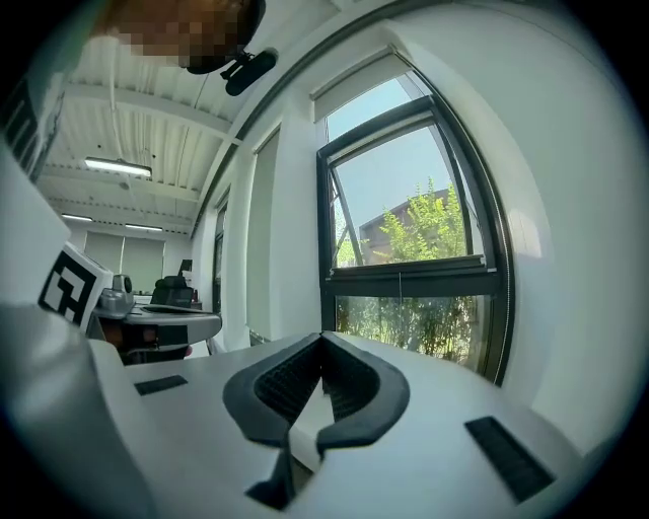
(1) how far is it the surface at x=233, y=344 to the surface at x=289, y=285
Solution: 42.3 inches
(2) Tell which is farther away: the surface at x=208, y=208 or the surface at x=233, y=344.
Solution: the surface at x=208, y=208
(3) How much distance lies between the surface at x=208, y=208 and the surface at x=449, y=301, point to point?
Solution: 143.1 inches
